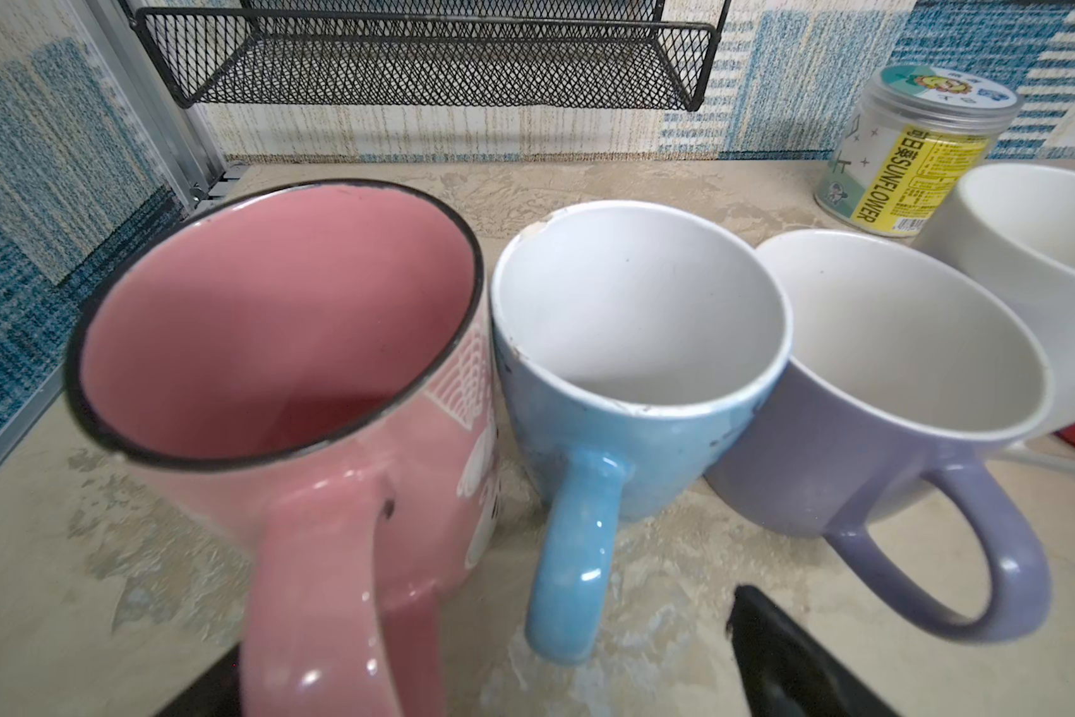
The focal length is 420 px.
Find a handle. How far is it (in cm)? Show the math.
Position in the image: (576, 549)
Edge pixels: (542, 549), (610, 565)
Apparent span = √((610 - 542)² + (565 - 549)²) = 70 px
Physical span ≈ 1.5 cm
Depth = focal length × physical span / apparent span = 420 × 1.5 / 70 = 9.0 cm
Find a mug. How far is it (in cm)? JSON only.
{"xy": [640, 310], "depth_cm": 16.0}
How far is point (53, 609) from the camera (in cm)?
15.5
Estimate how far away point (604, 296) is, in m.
0.16
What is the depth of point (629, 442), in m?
0.10
